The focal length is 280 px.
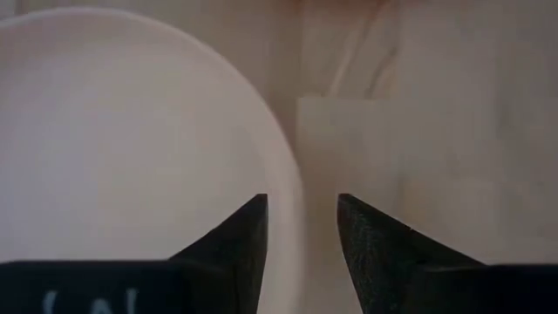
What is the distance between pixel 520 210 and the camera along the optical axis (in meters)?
0.14

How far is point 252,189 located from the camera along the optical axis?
5.59 inches

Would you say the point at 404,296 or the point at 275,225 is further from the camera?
the point at 275,225

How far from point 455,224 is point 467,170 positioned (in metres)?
0.03

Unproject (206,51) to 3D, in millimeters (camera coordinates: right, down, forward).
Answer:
(-37, -53, 138)

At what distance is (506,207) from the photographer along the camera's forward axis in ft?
0.47

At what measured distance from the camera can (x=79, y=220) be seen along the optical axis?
14.1cm

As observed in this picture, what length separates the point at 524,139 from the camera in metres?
0.14

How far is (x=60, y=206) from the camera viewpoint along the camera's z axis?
0.14 metres

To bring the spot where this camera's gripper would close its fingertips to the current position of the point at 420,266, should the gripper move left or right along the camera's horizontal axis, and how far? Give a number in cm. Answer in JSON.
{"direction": "right", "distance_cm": 1.8}

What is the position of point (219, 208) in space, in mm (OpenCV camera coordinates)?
(-31, 24, 142)

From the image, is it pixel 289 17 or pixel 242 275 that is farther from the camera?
pixel 289 17

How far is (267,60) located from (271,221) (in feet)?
0.27

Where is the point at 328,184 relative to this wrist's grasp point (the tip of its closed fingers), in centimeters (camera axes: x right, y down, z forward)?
(1.4, -0.7, 3.3)

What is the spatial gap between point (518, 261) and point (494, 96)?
85 millimetres

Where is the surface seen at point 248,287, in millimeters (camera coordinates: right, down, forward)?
(-8, 33, 72)

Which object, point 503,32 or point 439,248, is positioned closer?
point 439,248

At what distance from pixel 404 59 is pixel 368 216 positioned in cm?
9.9

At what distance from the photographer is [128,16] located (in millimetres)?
134

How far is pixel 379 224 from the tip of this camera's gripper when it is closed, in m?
0.04

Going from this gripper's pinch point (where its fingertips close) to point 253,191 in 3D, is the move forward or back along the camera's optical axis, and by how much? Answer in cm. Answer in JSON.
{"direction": "forward", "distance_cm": 3.2}

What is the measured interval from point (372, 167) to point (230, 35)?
3.87 inches

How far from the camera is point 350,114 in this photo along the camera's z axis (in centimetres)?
14.3

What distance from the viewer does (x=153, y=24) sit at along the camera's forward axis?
0.14 metres

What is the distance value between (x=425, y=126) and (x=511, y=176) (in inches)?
2.03
